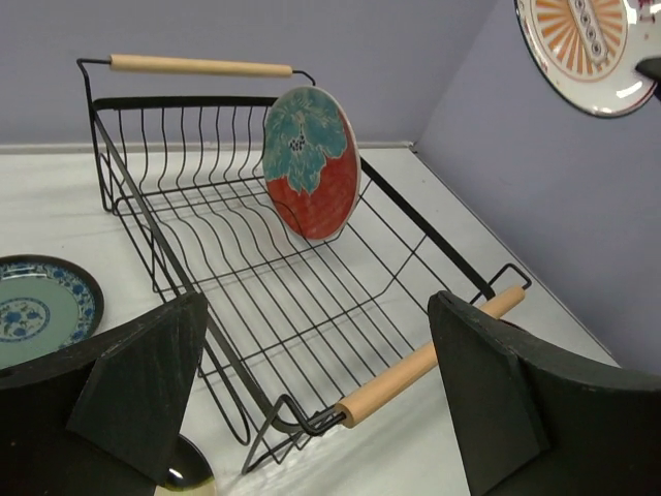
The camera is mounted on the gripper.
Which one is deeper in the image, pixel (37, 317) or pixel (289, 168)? Pixel (289, 168)
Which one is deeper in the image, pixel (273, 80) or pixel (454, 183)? Pixel (454, 183)
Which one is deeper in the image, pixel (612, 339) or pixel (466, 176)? Pixel (466, 176)
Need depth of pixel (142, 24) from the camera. 21.5 inches
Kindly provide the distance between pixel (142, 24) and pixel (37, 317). 15.9 inches
